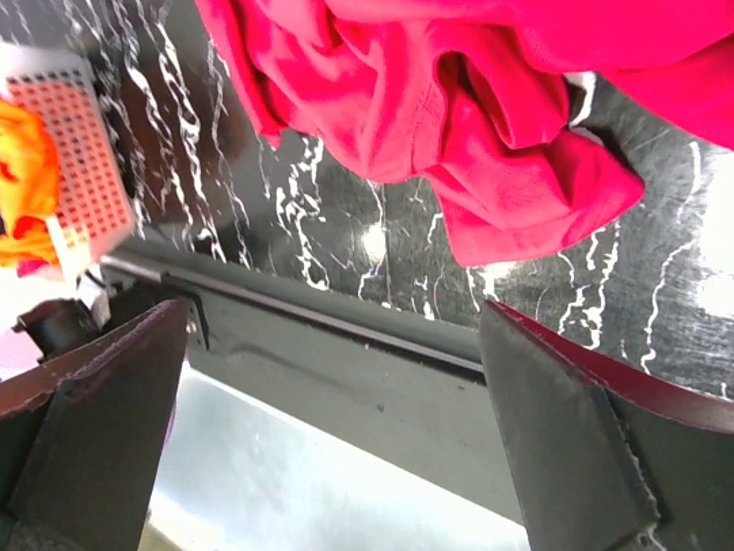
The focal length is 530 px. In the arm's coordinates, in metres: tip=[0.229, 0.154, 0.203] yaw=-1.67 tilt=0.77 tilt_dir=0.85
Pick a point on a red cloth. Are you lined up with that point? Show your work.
Red cloth: pixel (410, 37)
Going straight down, the gripper lands at: (526, 173)
Offset right in the image ≈ -0.067 m
Offset up in the image ≈ 0.059 m
Image right, in the arm's axes = (cos(yaw), sin(yaw)) = (cos(-1.67), sin(-1.67)) = (-0.099, -0.995)
Image up, in the arm's axes = (-sin(yaw), cos(yaw)) = (0.995, -0.099)
Move = offset right × image right + offset up × image up = -0.067 × (-0.099, -0.995) + 0.059 × (0.995, -0.099) = (0.065, 0.061) m
Target = tip + move = (0.229, 0.154) + (0.065, 0.061) = (0.294, 0.215) m
Length of the move = √(0.065² + 0.061²) = 0.089 m
Lined up (within 0.02 m)? 0.089 ≥ 0.02, so no
